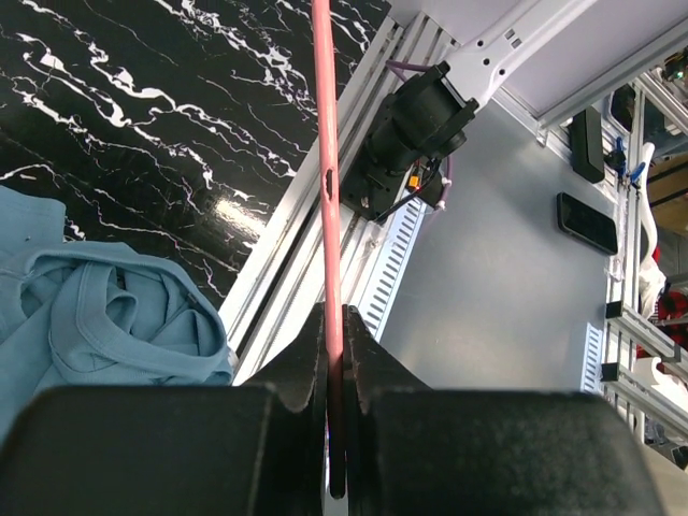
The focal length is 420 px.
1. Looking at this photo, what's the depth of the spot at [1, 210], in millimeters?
336 millimeters from the camera.
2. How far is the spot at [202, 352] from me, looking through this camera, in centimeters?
That's 34.8 centimeters.
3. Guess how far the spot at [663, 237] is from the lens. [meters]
Close to 2.514 meters.
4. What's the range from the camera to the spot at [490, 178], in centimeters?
It's 64.7 centimeters away.
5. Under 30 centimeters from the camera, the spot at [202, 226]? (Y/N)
N
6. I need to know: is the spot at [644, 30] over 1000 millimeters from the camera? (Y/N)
N
